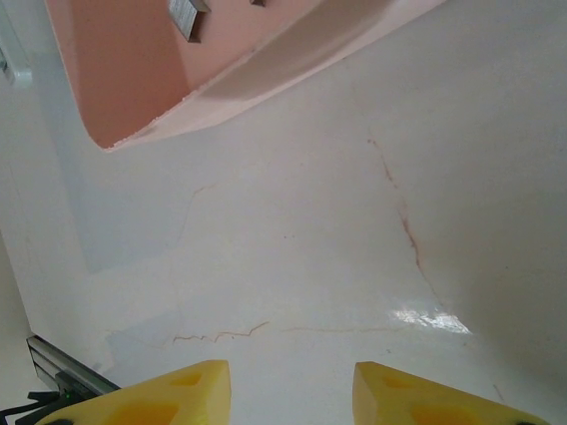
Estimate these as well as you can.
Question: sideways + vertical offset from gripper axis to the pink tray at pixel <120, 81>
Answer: left: 62 mm; up: 60 mm

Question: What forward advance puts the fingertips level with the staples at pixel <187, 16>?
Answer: 92 mm

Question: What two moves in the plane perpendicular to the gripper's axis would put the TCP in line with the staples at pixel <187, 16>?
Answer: left: 38 mm; up: 81 mm

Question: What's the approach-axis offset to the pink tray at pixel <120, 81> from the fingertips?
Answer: 82 mm

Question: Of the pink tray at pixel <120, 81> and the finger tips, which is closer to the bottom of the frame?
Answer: the finger tips

